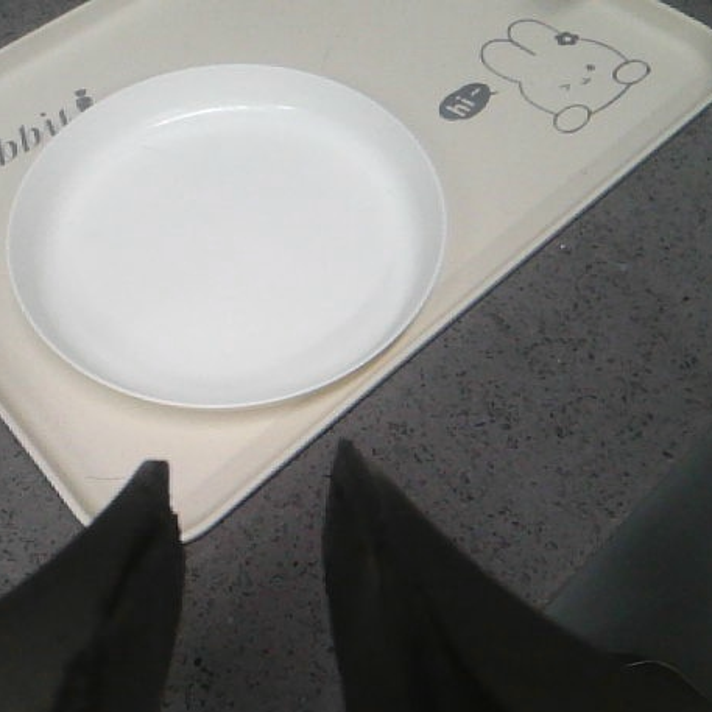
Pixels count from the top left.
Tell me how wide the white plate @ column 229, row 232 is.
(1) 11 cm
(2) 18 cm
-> (2) 18 cm
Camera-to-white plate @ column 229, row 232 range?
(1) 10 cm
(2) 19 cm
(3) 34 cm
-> (3) 34 cm
